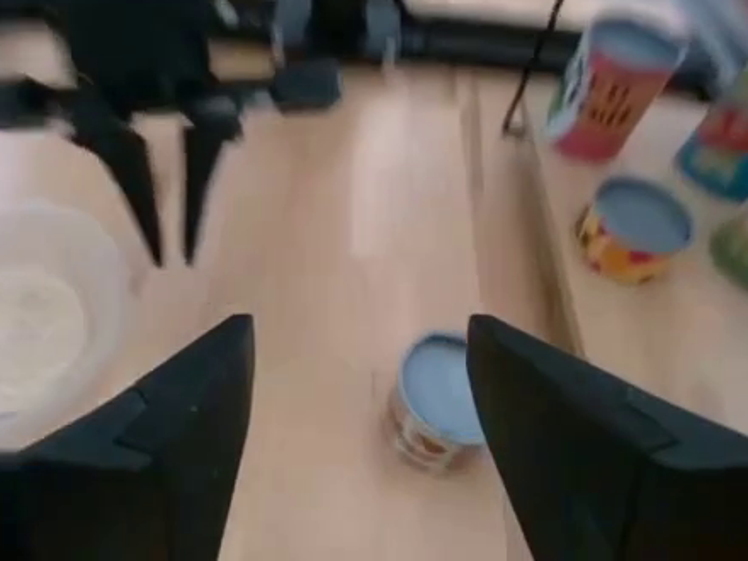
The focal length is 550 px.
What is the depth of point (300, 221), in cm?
41.8
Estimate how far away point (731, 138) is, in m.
0.37
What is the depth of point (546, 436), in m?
0.08
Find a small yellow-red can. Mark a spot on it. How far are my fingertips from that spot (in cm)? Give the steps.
Where the fingertips would meet: at (369, 350), depth: about 10.9 cm
Small yellow-red can: at (634, 228), depth: about 33.6 cm
Forward = object depth - fingertip depth = 33.6 - 10.9 = 22.7 cm
Right of the fingertips: about 18.5 cm
Down from the fingertips: about -3.6 cm
Total distance = sqrt(forward^2 + right^2 + down^2) = sqrt(22.7^2 + 18.5^2 + (-3.6)^2) = 29.5 cm
